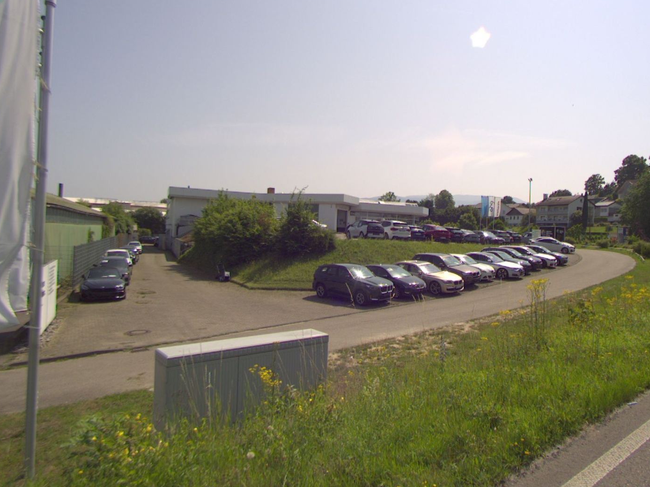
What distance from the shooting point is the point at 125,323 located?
56.8 feet

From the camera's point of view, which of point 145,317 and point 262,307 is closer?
point 145,317

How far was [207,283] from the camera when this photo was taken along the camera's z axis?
2848cm

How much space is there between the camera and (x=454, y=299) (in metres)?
22.2

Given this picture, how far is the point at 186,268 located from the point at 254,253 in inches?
385

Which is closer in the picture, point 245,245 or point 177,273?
point 245,245

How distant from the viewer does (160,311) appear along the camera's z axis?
19.4m

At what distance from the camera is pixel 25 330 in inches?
595

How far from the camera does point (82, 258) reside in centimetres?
2706

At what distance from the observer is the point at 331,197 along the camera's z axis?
209 ft

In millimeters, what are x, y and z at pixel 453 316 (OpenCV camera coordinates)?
(4917, 2705, 17507)

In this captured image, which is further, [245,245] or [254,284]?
[245,245]

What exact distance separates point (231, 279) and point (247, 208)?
7.38 metres

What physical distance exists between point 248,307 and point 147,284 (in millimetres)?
10371

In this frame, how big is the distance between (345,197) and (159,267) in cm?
3017

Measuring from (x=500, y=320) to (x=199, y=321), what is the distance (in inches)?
435

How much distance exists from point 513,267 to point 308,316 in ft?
52.8

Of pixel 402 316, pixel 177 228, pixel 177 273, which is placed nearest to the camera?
pixel 402 316

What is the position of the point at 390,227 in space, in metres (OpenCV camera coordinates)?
(4.91, -1.18, 34.37)

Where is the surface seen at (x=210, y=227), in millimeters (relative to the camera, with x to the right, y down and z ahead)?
(-8578, -1160, 35804)

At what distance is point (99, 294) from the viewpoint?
21.4 meters

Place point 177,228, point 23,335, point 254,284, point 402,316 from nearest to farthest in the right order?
point 23,335 → point 402,316 → point 254,284 → point 177,228

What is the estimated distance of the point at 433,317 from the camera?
1752 centimetres
